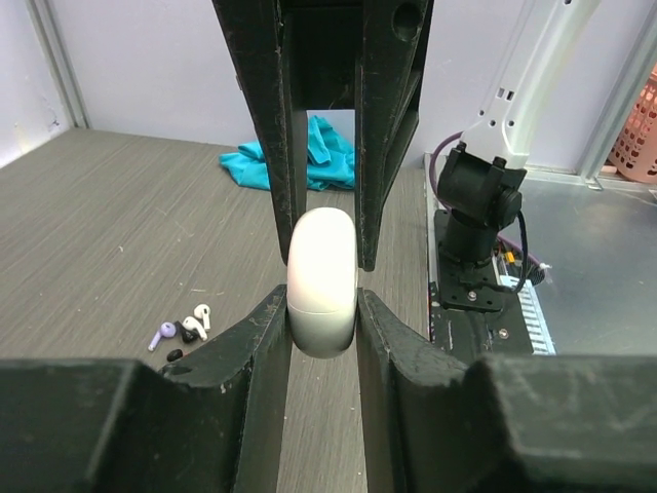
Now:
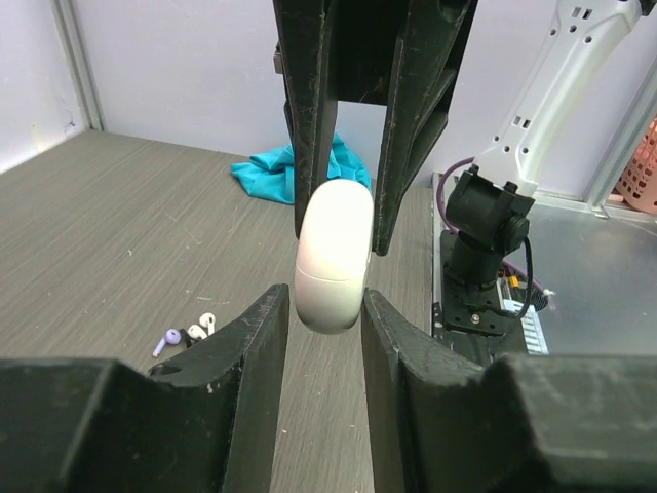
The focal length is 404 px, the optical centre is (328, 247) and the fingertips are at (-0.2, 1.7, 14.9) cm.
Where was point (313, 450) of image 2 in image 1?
[314, 434]
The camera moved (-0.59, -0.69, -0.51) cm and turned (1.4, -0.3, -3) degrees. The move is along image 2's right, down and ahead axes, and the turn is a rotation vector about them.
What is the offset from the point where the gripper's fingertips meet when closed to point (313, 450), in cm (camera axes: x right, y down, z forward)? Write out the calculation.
In image 1: (314, 434)
Lens distortion: small
Corrected for the turn = (314, 434) rotated by (-1.4, 0.3, 3) degrees = (306, 445)
Parallax in x = 306 - 313 = -7 px, too small to triangulate
Depth by eye ≈ 34.1 cm
Right of the camera ≈ -1.3 cm
Down from the camera ≈ 17.3 cm
From the fingertips = (right, down, depth) - fingertips = (-1.3, 17.3, 34.1) - (-0.2, 1.7, 14.9) = (-1.1, 15.6, 19.2) cm
Is that point where the fingertips would close? no
